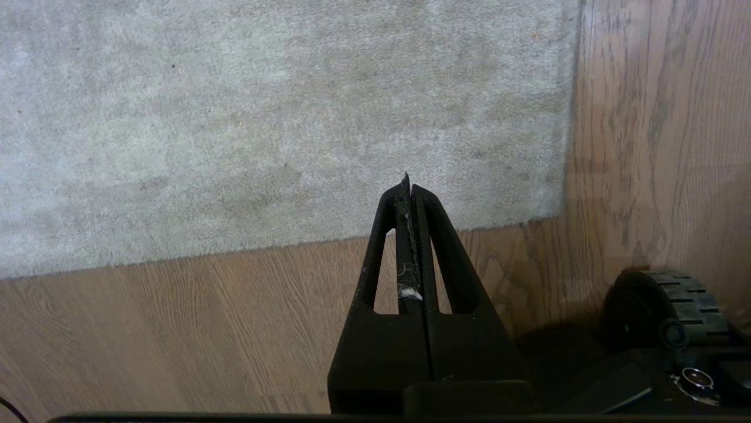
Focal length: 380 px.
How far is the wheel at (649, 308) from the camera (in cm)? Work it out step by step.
Physical size: about 13.7 cm
Opposite edges: (602, 311), (716, 304)
Apparent size = sqrt((716 - 602)^2 + (311 - 304)^2) = 114 px
Depth = focal length * physical size / apparent size = 380 * 13.7 / 114 = 45.7 cm
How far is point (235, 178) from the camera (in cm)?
47.4
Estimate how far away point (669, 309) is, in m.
0.421
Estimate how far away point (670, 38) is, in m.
0.400
